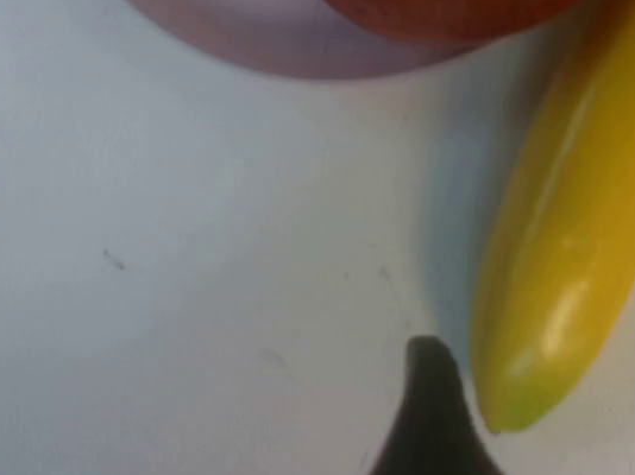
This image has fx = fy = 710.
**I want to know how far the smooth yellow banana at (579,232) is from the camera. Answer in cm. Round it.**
16 cm

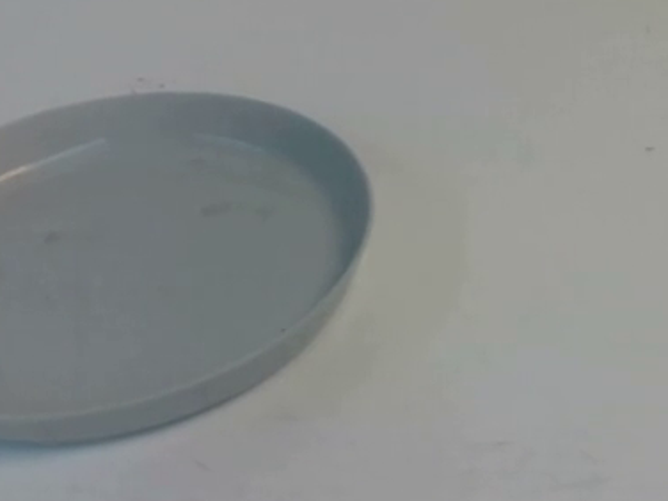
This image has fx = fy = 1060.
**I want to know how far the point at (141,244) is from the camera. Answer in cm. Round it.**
37 cm

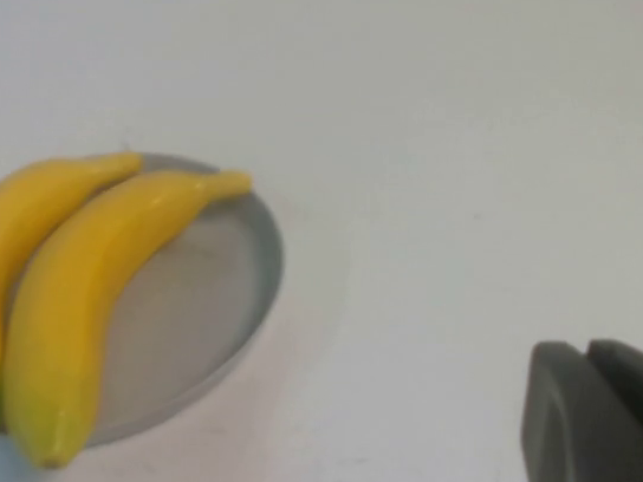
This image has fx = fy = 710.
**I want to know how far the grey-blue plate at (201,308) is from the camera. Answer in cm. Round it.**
33 cm

